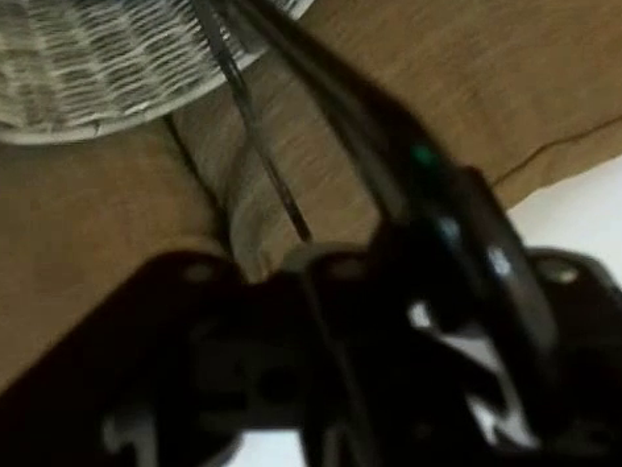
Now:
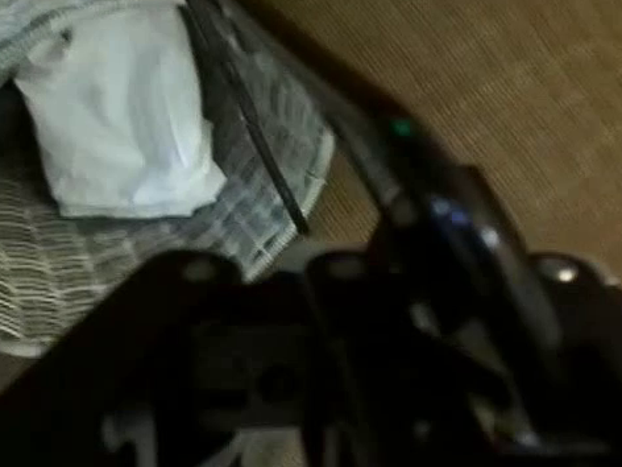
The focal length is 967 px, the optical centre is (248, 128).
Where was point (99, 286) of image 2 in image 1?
[97, 66]
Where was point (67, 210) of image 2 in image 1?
out of view
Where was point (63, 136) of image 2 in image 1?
out of view
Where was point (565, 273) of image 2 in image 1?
on the gripper
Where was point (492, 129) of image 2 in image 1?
out of view
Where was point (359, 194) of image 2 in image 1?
out of view
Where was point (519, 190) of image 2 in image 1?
out of view
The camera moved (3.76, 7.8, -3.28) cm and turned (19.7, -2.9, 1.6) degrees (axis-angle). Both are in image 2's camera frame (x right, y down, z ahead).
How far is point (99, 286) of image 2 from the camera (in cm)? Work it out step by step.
In image 1: (97, 66)
Lens distortion: small
With the camera's turn undone = (97, 66) rotated by (-19.7, 2.9, -1.6) degrees = (145, 409)
Parallax in y = 409 − 286 = 123 px
Pixels from centre = 409 − 128 = 281 px
Depth = (focal length × move down − pixels from centre × move ahead) / parallax = (967 × 7.8 − 281 × (-3.28)) / 123 = (7542.6 − (-921.68)) / 123 = 8464.28 / 123 = 68.8 cm
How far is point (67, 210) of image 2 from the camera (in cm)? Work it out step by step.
In image 1: out of view, so can't triangulate
Depth by eye ≈ 72.1 cm
